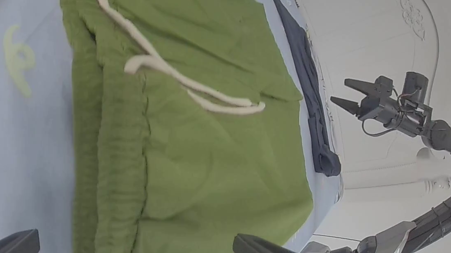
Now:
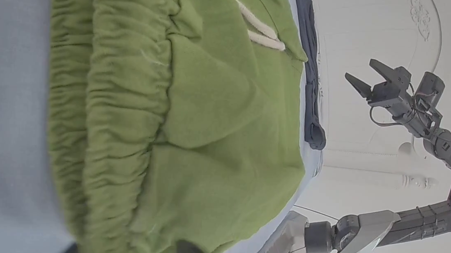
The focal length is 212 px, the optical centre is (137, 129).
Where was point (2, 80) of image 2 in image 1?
[51, 187]
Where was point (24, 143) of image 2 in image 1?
[66, 221]
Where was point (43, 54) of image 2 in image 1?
[72, 168]
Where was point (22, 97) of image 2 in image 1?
[63, 195]
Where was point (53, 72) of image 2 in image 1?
[80, 182]
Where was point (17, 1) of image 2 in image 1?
[53, 138]
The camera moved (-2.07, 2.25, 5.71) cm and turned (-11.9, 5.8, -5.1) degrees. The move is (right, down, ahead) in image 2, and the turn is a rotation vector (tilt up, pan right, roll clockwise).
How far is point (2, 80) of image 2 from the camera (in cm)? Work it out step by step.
Same point in image 1: (51, 187)
Lens distortion: too large to triangulate
Depth ≈ 6.7 cm
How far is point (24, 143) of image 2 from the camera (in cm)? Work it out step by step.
Same point in image 1: (66, 221)
Lens distortion: too large to triangulate
Depth ≈ 7.3 cm
